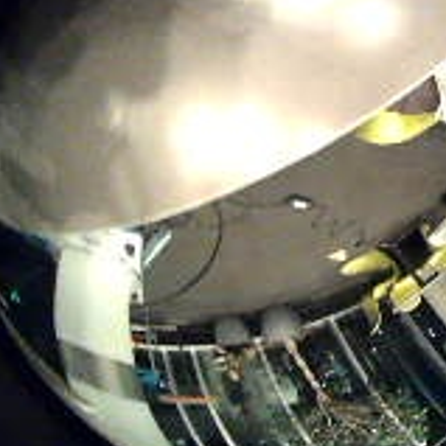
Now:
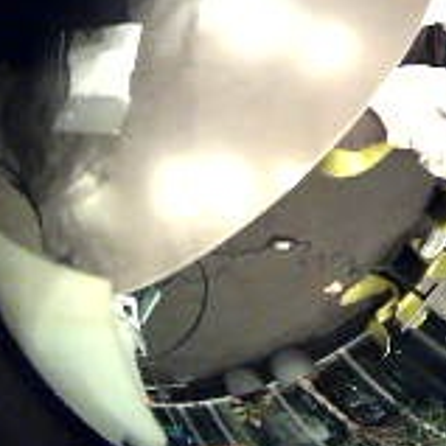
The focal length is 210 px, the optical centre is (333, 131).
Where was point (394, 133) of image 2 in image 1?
[445, 105]
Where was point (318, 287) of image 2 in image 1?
[324, 252]
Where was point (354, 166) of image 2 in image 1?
[392, 135]
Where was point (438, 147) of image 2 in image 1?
out of view
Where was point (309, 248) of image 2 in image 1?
[325, 212]
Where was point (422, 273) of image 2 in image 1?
[425, 259]
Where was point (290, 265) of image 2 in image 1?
[302, 225]
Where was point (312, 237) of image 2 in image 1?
[330, 201]
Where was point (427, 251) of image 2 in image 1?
[435, 239]
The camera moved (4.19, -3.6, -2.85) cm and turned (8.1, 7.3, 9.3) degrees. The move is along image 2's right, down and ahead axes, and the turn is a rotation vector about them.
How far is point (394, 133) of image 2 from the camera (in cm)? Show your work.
Match in image 1: (445, 105)
Lens distortion: too large to triangulate
Depth ~ 46.7 cm
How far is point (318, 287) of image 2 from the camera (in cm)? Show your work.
Match in image 1: (324, 252)
Lens distortion: too large to triangulate
Depth ~ 160.0 cm
